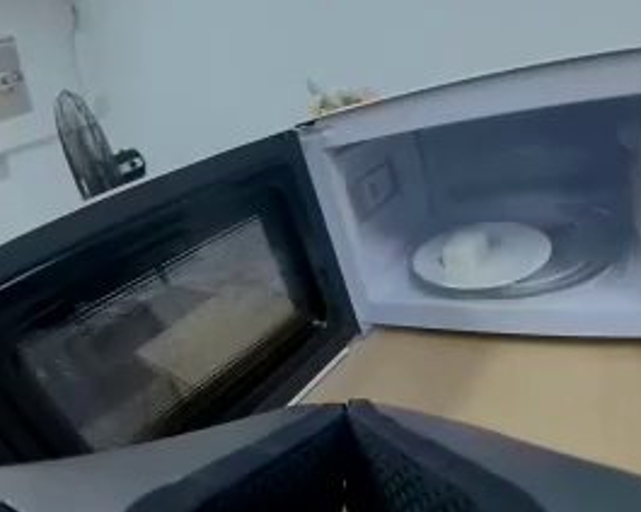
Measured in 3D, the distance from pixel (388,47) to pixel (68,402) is 118.7 cm.
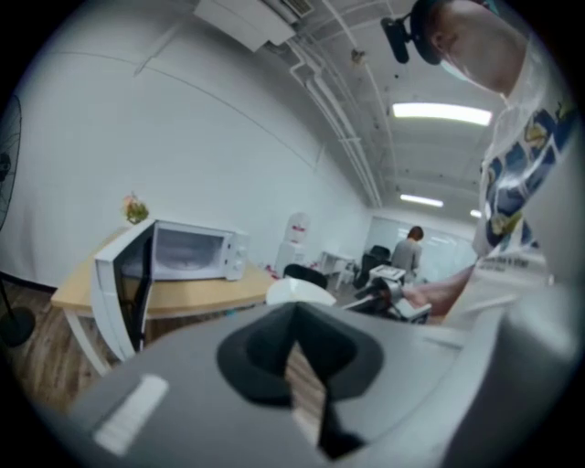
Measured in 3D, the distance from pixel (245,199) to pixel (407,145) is 370.3 cm.
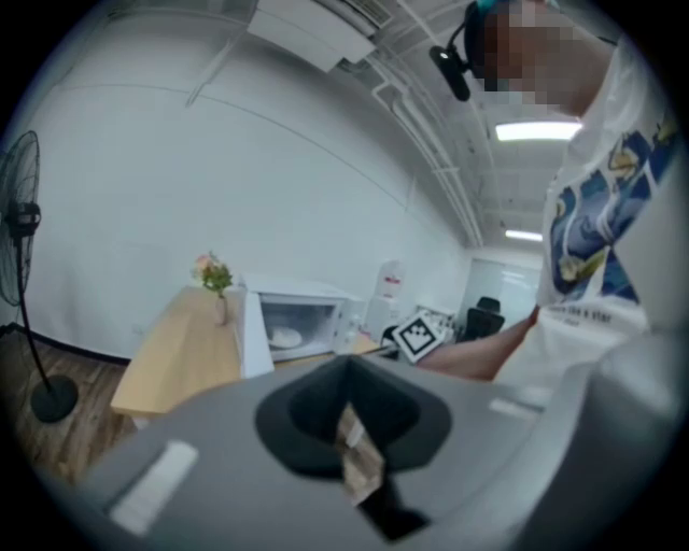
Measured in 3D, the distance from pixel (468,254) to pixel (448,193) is 299.2 cm.
